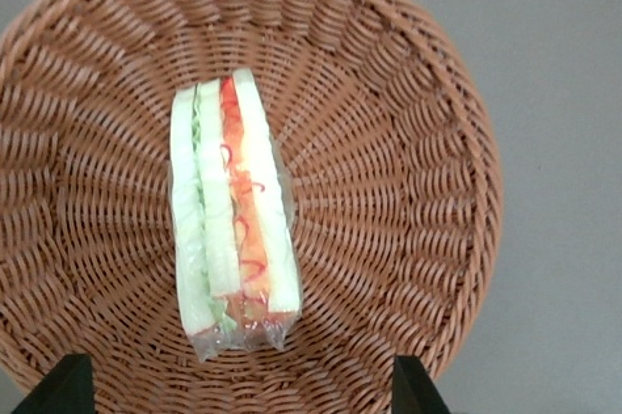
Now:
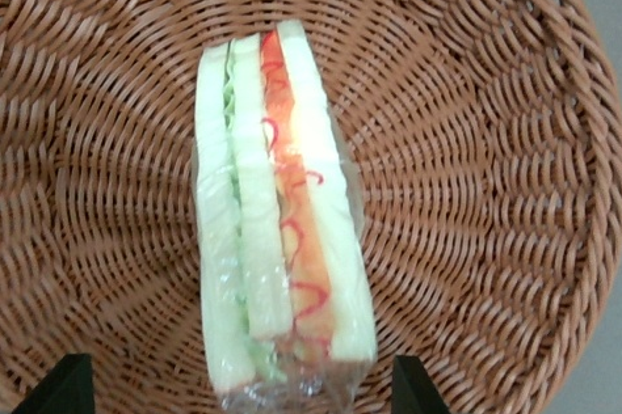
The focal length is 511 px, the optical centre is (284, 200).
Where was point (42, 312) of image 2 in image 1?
[47, 303]
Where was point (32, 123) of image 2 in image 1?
[39, 151]
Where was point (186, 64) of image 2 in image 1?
[163, 103]
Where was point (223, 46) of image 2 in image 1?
[191, 89]
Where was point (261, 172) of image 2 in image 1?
[220, 183]
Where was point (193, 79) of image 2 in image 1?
[168, 114]
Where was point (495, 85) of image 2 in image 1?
[405, 116]
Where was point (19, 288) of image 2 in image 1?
[28, 284]
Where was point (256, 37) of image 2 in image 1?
[217, 82]
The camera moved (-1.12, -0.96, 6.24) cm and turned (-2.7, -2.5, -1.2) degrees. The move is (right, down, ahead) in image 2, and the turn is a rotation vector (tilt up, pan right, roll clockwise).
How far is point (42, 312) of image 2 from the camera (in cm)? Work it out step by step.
Match in image 1: (47, 303)
Lens distortion: small
With the camera's turn undone = (47, 303) rotated by (2.7, 2.5, 1.2) degrees = (74, 272)
Shift in y = 272 − 312 = -40 px
Pixels from centre = 272 − 200 = 72 px
Depth = (focal length × move down − pixels from centre × move ahead) / shift = (511 × (-0.96) − 72 × 6.24) / (-40) = (-490.56 − 449.28) / (-40) = -939.84 / (-40) = 23.5 cm
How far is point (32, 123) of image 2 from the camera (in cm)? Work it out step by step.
Match in image 1: (39, 151)
Lens distortion: small
With the camera's turn undone = (39, 151) rotated by (2.7, 2.5, 1.2) degrees = (66, 123)
Shift in x = 66 − 32 = 34 px
Pixels from centre = 66 − 284 = -218 px
Depth = (focal length × move right − pixels from centre × move ahead) / shift = (511 × (-1.12) − (-218) × 6.24) / 34 = (-572.32 − (-1360.32)) / 34 = 788 / 34 = 23.2 cm
